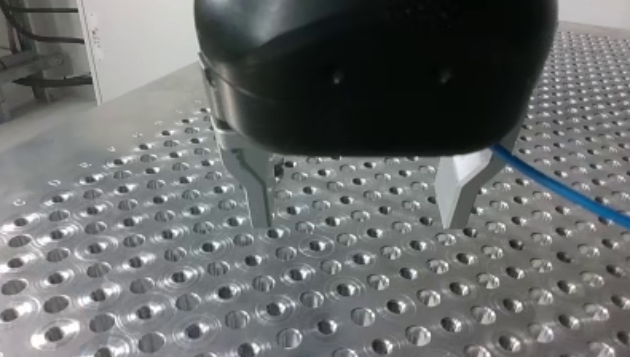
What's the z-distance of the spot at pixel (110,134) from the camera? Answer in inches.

Around 11.2 inches.

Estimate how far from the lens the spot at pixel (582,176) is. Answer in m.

0.273 metres.

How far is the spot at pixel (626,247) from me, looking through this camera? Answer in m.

I'd say 0.218 metres.

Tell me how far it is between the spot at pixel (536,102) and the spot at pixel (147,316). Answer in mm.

About 319 millimetres, straight-line.

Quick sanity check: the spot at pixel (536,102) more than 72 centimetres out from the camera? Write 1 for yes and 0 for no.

0

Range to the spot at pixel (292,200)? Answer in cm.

23.6 centimetres from the camera.

